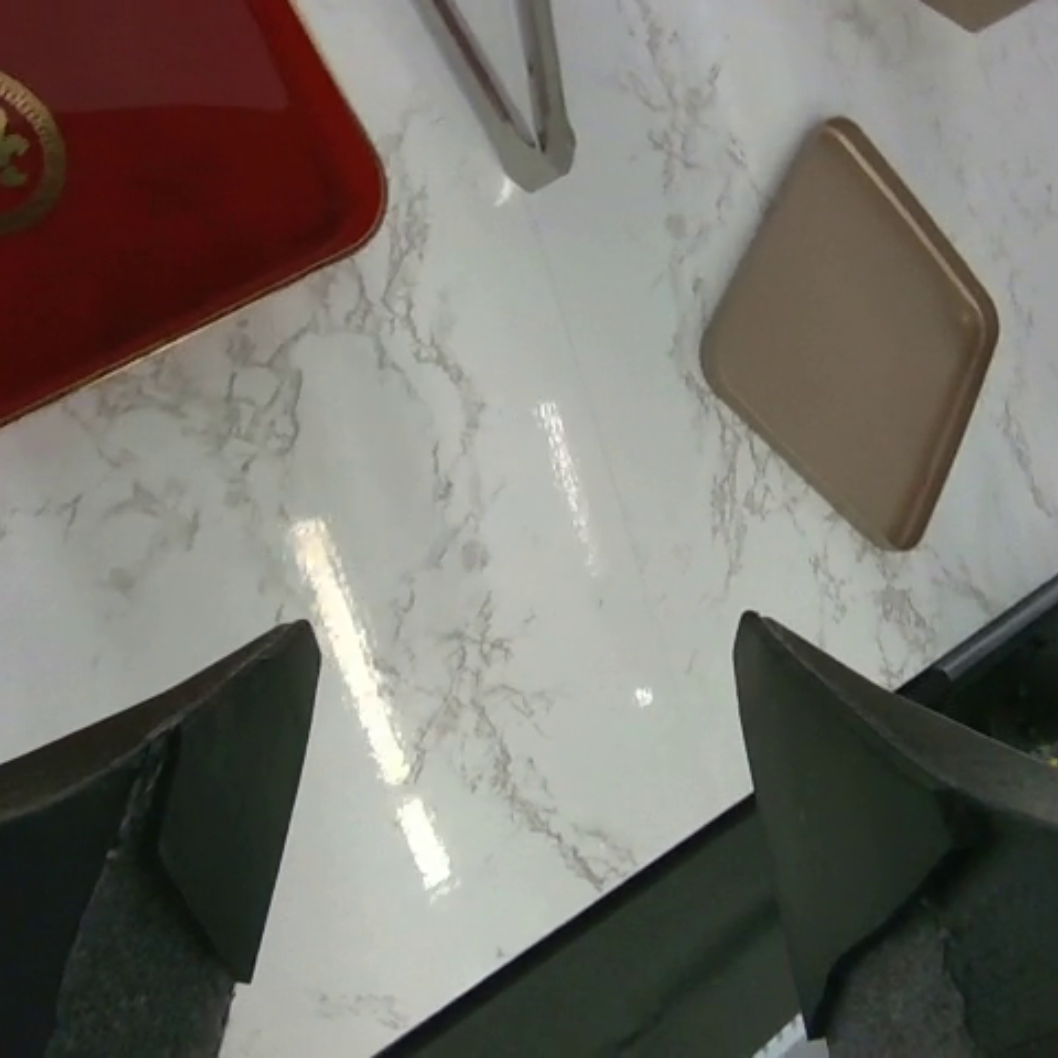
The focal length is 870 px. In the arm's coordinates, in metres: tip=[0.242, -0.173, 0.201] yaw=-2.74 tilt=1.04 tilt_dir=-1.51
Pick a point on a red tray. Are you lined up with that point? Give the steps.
Red tray: pixel (49, 199)
Going straight down, the gripper lands at: (269, 616)
Offset right in the picture ≈ -0.076 m
Offset up in the picture ≈ 0.139 m
Picture right, in the arm's axes = (cos(yaw), sin(yaw)) = (cos(-2.74), sin(-2.74)) = (-0.920, -0.391)
Picture up, in the arm's axes = (-sin(yaw), cos(yaw)) = (0.391, -0.920)
Move = offset right × picture right + offset up × picture up = -0.076 × (-0.920, -0.391) + 0.139 × (0.391, -0.920) = (0.124, -0.098) m
New position = tip + move = (0.242, -0.173) + (0.124, -0.098) = (0.366, -0.271) m
Length of the move = √(0.124² + (-0.098)²) = 0.158 m
Lined up (within 0.02 m)? 0.158 ≥ 0.02, so no
